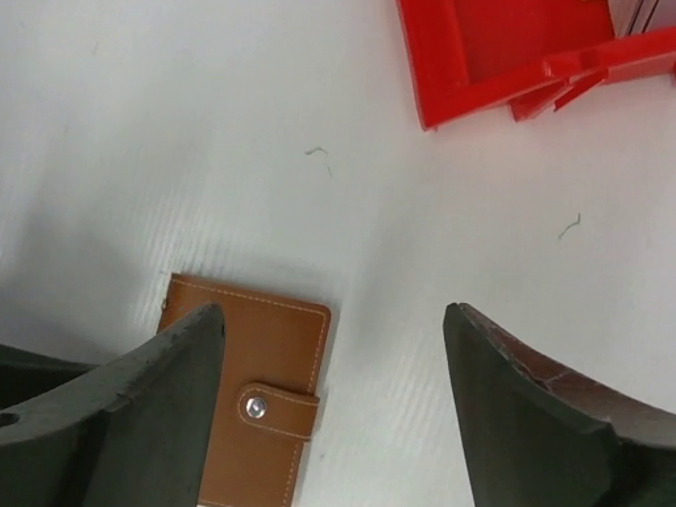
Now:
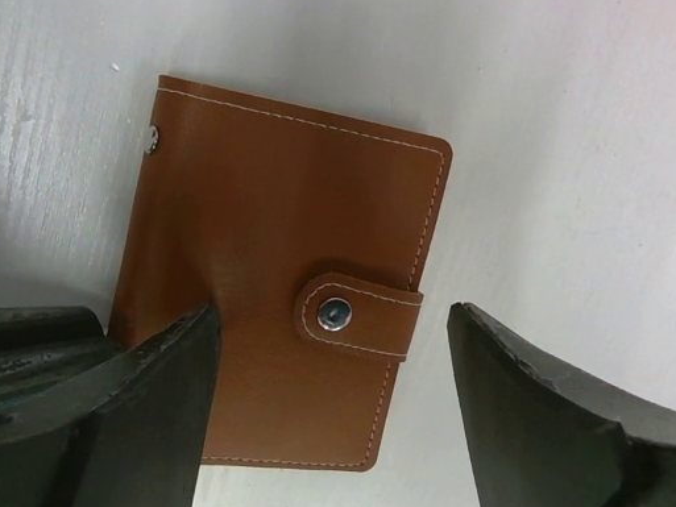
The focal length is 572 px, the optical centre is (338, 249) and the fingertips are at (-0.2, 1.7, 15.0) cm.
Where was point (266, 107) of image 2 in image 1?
[230, 290]
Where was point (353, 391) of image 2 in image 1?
[272, 461]
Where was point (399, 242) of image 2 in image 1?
[300, 367]
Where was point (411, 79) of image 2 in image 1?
[312, 274]
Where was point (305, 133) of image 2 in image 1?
[244, 304]
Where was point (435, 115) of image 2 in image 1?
[326, 293]
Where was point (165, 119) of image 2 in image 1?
[173, 296]
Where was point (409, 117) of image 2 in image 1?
[310, 295]
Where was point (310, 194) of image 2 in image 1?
[244, 336]
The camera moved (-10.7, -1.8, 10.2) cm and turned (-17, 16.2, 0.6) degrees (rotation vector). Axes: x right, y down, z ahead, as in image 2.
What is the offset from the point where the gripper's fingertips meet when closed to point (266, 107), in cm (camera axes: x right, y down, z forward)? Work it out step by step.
In image 1: (230, 290)
Lens distortion: small
With the camera's turn undone = (230, 290) rotated by (17, -16.2, -0.6) degrees = (41, 114)
Parallax in x = 41 − 266 = -225 px
Pixels from centre = 41 − 338 = -297 px
Depth = (focal length × move right − pixels from centre × move ahead) / parallax = (572 × (-10.7) − (-297) × 10.2) / (-225) = (-6120.4 − (-3029.4)) / (-225) = -3091 / (-225) = 13.7 cm
Right of the camera = (x − centre x) × depth / focal length = (266 − 338) × 13.7 / 572 = -1.7 cm
Down from the camera = (y − centre y) × depth / focal length = (107 − 249) × 13.7 / 572 = -3.4 cm
Offset = (right, down, depth) − fingertips = (-1.7, -3.4, 13.7) − (-0.2, 1.7, 15.0) = (-1.5, -5.1, -1.3) cm
Between the fingers? no
